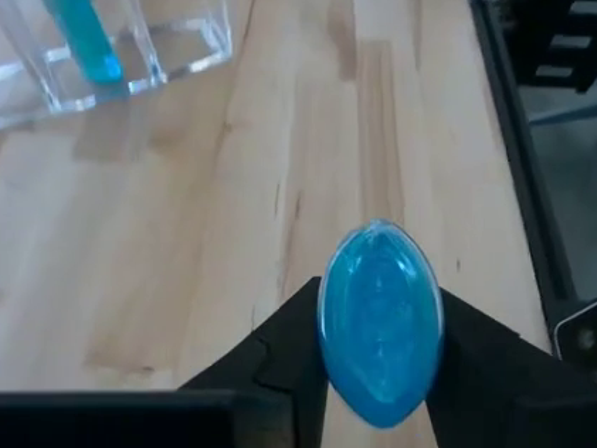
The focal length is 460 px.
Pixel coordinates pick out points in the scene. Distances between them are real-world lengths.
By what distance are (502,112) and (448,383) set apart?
277 mm

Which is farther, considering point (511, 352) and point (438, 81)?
point (438, 81)

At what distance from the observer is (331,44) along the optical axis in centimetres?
34.3

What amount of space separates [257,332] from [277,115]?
9.68 inches

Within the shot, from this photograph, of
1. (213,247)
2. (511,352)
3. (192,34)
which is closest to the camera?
(511,352)

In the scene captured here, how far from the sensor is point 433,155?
288 mm

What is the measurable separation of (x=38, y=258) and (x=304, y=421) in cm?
23.0

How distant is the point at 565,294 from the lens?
23.7 cm

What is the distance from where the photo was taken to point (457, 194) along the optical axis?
0.894 ft

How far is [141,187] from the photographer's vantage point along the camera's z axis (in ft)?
0.907

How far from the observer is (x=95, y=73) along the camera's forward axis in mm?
306

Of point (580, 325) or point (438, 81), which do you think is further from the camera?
point (438, 81)

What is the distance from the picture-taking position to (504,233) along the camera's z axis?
0.258 metres

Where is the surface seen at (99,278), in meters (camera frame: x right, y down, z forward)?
(-0.103, 0.028, 0.246)

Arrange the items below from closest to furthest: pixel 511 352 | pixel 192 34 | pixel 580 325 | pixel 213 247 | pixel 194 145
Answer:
1. pixel 511 352
2. pixel 580 325
3. pixel 213 247
4. pixel 194 145
5. pixel 192 34

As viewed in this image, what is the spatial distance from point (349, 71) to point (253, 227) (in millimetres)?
145

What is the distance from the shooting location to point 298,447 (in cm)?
6.5

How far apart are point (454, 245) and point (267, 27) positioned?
8.74 inches

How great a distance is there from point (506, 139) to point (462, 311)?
246 mm

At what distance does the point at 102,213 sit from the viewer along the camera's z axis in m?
0.267

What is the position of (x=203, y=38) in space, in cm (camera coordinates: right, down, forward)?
(-7.0, -13.8, 34.5)

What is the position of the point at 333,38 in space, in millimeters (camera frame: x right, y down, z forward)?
(27, -142, 347)

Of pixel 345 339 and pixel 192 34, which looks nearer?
pixel 345 339
